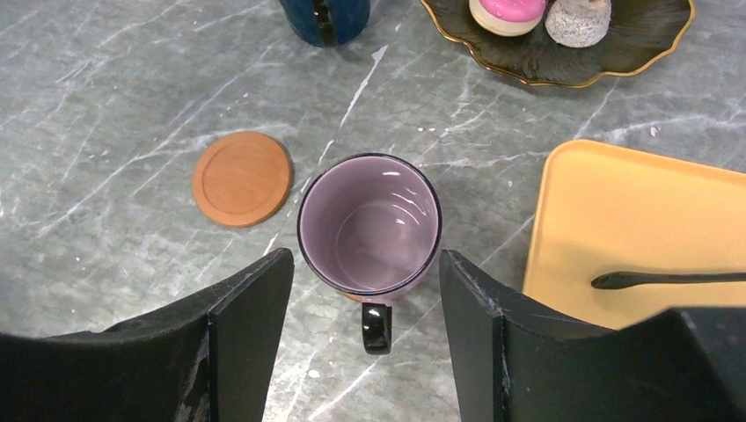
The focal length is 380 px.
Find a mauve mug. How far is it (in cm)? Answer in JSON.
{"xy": [369, 214], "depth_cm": 30.7}
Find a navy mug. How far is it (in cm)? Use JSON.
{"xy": [327, 21], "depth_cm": 30.5}
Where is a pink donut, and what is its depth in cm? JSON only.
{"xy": [508, 18], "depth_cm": 34.0}
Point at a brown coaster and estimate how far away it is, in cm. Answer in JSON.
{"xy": [242, 179], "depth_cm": 34.0}
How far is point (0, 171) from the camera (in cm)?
36.2
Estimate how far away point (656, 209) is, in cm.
31.6
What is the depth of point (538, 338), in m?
0.07
